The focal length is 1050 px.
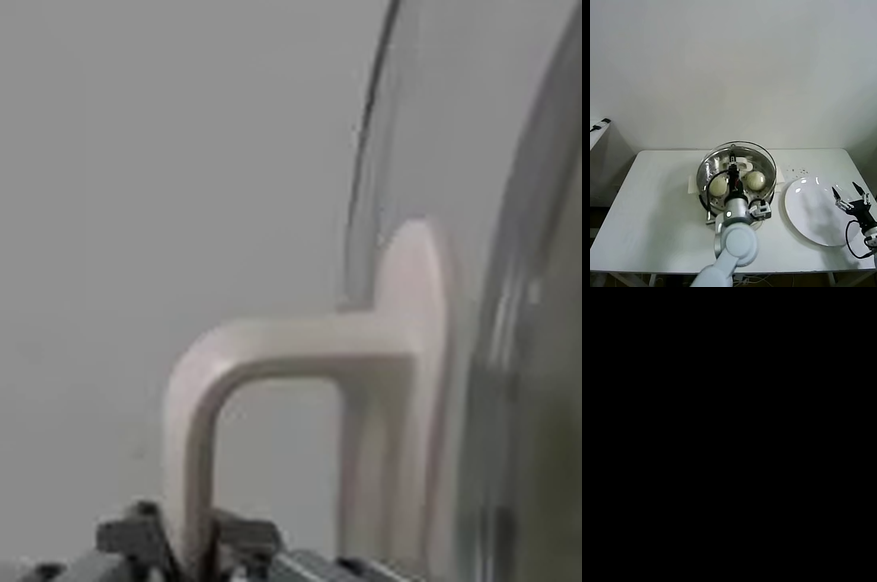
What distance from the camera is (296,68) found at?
52.7 centimetres

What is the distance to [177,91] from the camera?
20.50 inches

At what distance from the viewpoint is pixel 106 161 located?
521 mm

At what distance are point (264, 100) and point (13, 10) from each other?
0.13 metres

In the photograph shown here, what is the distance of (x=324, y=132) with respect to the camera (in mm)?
534

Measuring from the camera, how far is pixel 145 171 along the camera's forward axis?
525 millimetres

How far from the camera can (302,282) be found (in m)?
0.54

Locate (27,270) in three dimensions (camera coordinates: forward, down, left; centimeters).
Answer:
(52.4, -1.1, 13.5)

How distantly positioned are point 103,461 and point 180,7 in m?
0.23

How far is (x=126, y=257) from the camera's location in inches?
20.86

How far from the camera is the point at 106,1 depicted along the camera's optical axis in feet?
1.67

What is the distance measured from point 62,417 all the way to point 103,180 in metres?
0.12

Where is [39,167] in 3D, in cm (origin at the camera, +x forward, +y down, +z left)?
(51.7, -6.2, 12.7)

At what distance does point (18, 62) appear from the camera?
1.668 feet

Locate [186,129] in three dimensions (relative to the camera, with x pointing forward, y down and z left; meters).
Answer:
(0.524, -0.081, 0.053)
